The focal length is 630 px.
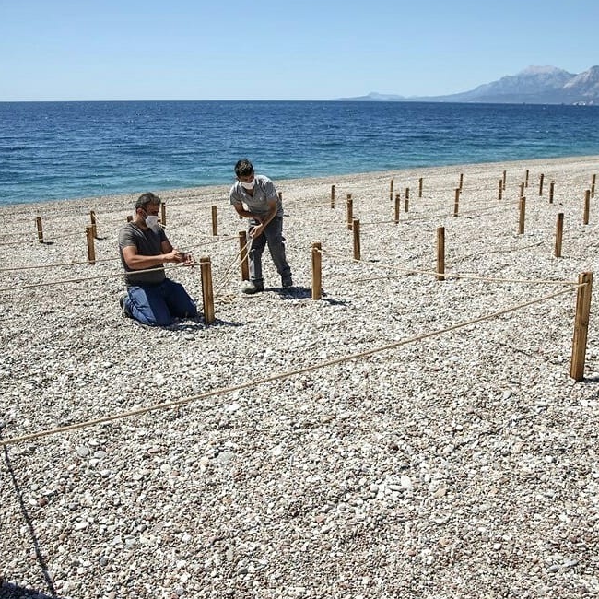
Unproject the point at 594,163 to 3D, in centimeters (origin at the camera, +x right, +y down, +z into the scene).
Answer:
(1540, -709, 3298)

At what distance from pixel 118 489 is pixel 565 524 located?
9.94ft

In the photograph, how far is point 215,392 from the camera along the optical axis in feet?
15.4

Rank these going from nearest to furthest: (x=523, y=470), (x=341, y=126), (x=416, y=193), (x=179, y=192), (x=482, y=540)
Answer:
1. (x=482, y=540)
2. (x=523, y=470)
3. (x=416, y=193)
4. (x=179, y=192)
5. (x=341, y=126)

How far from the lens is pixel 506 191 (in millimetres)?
21589

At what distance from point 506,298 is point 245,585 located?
6097 millimetres

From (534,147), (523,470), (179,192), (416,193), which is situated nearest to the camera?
(523,470)

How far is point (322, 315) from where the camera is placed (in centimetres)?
809

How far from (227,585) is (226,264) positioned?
27.1ft

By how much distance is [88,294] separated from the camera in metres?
9.70

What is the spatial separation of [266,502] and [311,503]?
0.30m

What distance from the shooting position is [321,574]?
372cm

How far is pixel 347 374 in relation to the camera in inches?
245

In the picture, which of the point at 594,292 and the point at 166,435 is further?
the point at 594,292

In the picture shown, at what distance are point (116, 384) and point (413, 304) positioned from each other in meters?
4.08

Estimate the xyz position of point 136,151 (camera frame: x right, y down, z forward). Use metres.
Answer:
(-11.66, -10.60, 45.47)

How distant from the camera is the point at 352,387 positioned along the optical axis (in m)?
5.95

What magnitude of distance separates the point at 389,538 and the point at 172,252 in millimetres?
4739

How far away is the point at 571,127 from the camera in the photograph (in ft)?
257

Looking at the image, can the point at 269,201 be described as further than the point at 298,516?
Yes

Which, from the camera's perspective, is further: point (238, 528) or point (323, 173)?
point (323, 173)

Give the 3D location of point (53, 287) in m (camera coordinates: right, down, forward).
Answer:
(-3.96, -0.19, 10.24)

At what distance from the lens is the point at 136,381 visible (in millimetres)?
6282
